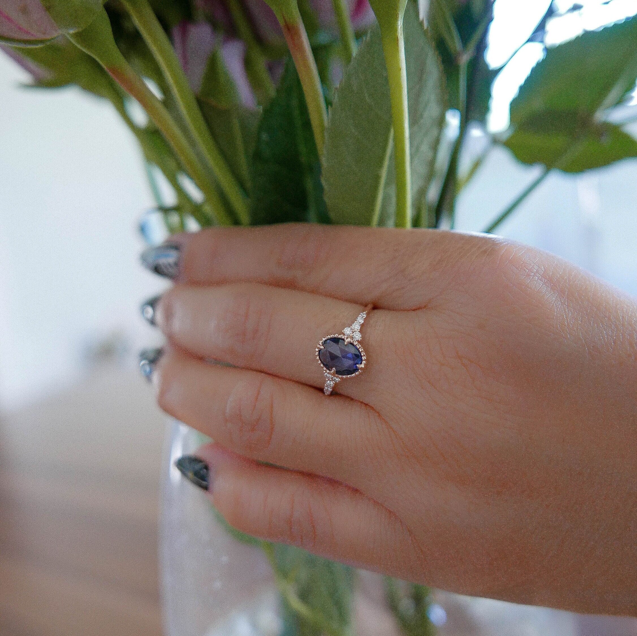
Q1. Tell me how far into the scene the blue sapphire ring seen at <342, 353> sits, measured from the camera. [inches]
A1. 6.4 inches

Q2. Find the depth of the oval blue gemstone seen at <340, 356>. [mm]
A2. 162 millimeters

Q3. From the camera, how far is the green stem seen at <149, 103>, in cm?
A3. 16.0 centimeters

